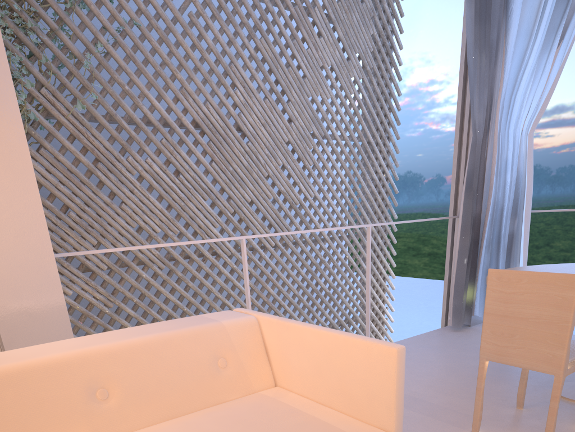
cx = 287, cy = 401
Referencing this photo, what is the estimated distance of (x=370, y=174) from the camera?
408 cm

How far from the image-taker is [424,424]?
1246 millimetres

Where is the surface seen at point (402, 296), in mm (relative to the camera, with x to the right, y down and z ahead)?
(2615, -2397, 10470)

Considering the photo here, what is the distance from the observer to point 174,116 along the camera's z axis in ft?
12.9

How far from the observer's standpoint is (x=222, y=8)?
9.20 ft

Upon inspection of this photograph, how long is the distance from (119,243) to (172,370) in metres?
2.16

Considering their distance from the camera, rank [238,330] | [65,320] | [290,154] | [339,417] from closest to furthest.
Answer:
[339,417] → [238,330] → [65,320] → [290,154]

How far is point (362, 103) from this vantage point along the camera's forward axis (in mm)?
3773

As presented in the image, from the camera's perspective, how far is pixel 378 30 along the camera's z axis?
151 inches

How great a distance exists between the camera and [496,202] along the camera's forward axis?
1.94 m

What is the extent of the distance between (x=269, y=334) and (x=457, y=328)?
4.51ft

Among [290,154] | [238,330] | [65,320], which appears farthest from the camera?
[290,154]

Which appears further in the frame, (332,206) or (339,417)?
(332,206)

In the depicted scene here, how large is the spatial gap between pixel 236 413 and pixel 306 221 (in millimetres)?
3167

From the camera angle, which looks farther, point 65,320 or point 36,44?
point 36,44

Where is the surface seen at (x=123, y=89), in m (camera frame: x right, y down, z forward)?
(-0.90, -1.71, 2.53)

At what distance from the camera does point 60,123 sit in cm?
237

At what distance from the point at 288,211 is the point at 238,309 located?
2.75m

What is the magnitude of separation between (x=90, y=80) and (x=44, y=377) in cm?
246

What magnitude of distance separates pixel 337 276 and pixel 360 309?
18.9 inches

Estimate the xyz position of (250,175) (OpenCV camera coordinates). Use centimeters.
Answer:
(-26, -157, 321)

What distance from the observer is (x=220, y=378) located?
0.94 metres

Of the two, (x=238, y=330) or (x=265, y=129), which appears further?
(x=265, y=129)
